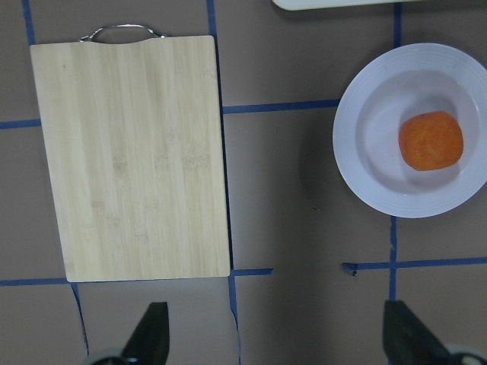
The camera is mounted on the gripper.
Does the plate @ (413, 80) lie left or right of the jaws?
(A) left (B) right
B
The orange: nearer than 760 mm to the end effector's fingertips?
(A) Yes (B) No
A
How far forward, along the gripper's axis, is the plate @ (413, 80) from the tips of the jaws?
(A) 474 mm (B) 312 mm (C) 719 mm (D) 205 mm
B
